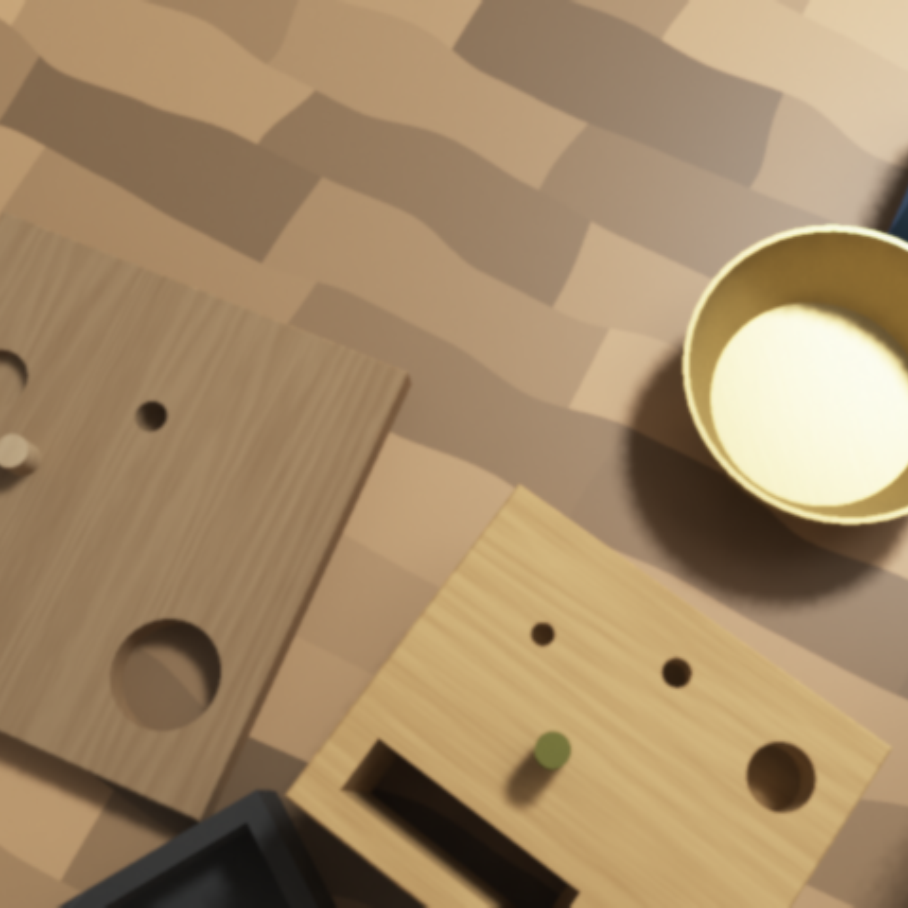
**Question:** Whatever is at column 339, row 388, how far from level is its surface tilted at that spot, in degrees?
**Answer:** ~0 deg.

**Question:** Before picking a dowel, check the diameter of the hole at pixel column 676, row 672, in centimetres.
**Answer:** ~0.6 cm.

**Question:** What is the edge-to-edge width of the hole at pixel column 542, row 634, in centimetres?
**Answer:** ~0.5 cm.

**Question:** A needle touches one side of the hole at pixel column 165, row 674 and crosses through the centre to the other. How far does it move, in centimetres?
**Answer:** ~2.6 cm.

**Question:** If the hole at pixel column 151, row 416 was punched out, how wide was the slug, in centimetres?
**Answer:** ~0.8 cm.

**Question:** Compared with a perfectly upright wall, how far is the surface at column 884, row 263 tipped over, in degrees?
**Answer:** ~15 deg.

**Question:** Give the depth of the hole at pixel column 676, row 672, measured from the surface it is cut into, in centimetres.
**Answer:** ~1.0 cm.

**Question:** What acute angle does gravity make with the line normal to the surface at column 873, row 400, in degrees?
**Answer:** ~0 deg.

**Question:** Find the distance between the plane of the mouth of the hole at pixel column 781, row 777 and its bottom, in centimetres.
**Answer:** ~1.5 cm.

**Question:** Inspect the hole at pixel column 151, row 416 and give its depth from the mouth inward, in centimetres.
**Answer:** ~0.9 cm.

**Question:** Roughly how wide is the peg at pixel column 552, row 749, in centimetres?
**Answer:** ~0.7 cm.

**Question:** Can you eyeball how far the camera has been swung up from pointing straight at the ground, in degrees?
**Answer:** ~16 deg.

